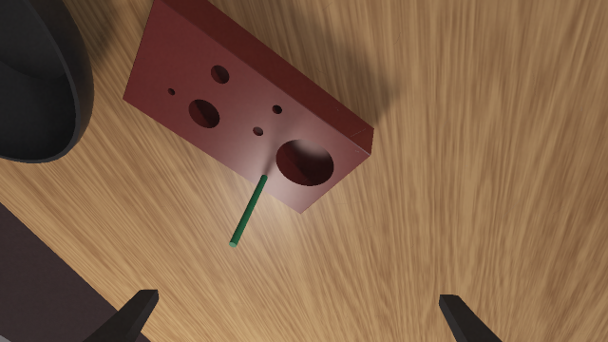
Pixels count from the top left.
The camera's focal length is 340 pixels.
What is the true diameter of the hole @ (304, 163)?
~40 millimetres
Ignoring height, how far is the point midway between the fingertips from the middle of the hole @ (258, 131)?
~56 millimetres
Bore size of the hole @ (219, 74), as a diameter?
~11 millimetres
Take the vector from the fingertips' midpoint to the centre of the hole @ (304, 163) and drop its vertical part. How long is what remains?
~44 millimetres
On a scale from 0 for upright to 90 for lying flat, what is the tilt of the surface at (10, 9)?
~90°
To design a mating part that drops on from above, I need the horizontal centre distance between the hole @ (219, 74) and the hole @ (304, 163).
~77 millimetres
